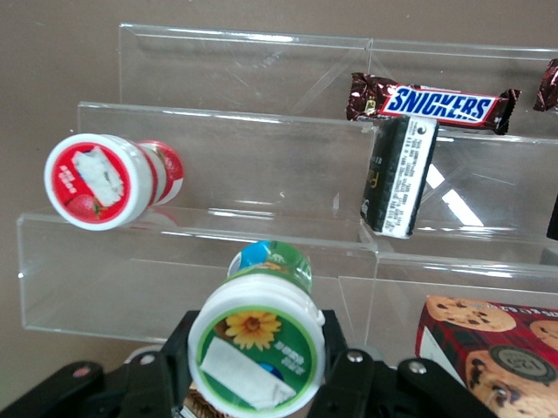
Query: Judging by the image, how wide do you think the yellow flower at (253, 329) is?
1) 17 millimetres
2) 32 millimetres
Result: 1
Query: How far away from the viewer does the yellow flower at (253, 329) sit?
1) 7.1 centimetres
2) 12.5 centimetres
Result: 2
